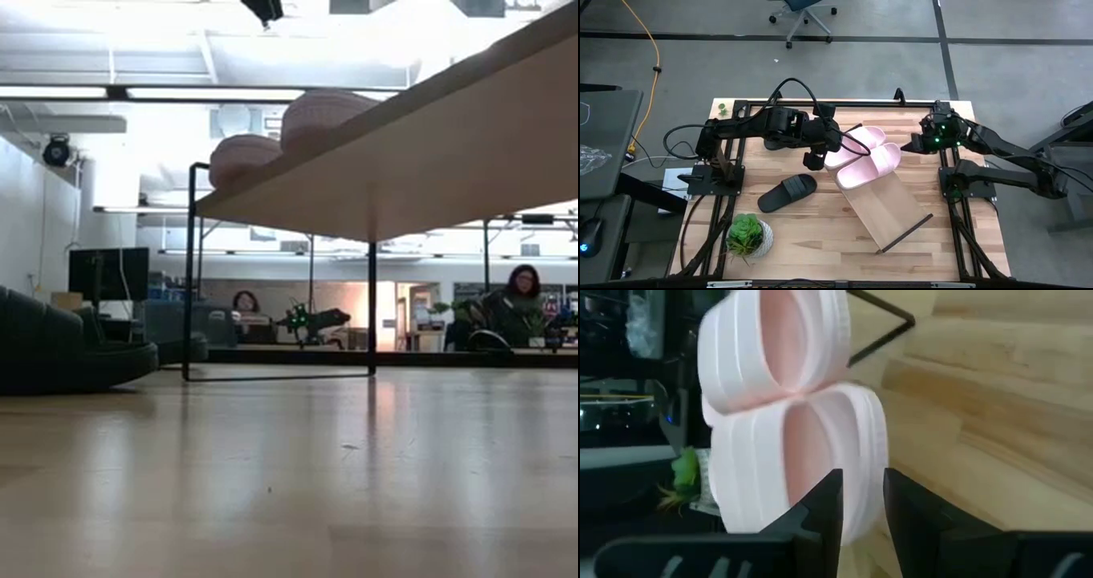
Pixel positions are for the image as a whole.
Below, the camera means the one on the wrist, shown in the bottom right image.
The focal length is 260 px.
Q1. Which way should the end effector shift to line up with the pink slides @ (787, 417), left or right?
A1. left

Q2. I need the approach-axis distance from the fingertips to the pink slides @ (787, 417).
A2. 5.9 centimetres

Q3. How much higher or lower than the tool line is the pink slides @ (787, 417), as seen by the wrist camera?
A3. 0.9 centimetres up

